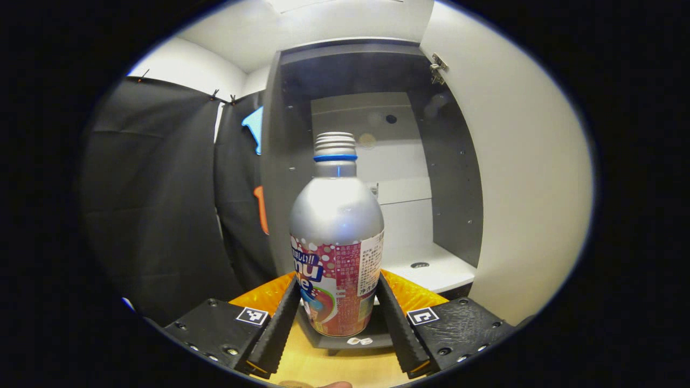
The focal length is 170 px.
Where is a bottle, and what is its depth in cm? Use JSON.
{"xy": [336, 217], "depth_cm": 8.6}
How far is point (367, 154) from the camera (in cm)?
48.5
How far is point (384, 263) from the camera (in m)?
0.370
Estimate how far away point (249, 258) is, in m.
0.710
